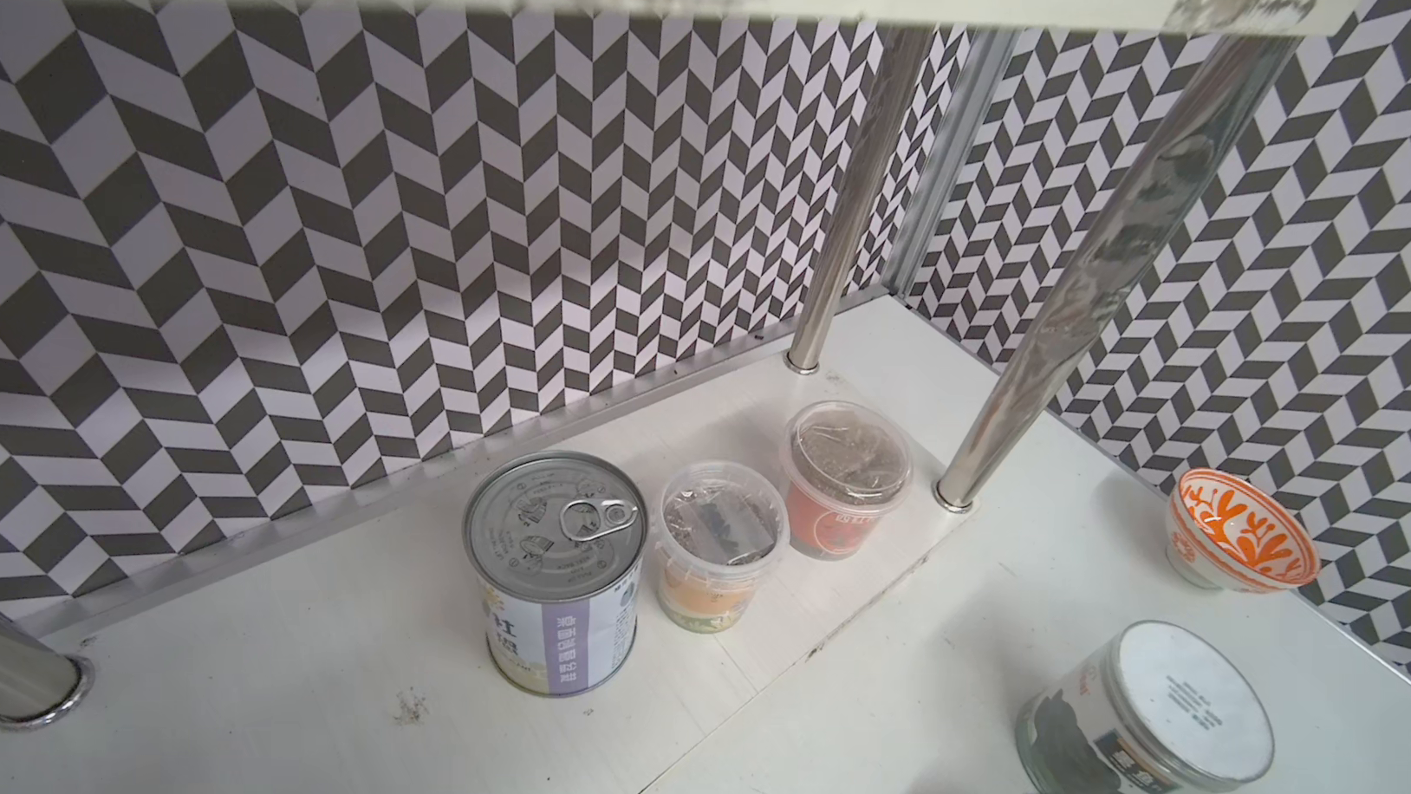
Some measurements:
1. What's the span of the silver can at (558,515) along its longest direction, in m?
0.106 meters
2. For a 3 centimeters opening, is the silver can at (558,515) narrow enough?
no
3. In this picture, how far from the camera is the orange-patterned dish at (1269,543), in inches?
19.6 inches
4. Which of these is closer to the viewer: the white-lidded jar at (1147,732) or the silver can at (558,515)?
the silver can
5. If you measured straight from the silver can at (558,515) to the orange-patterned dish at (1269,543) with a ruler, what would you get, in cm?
59.8 centimeters
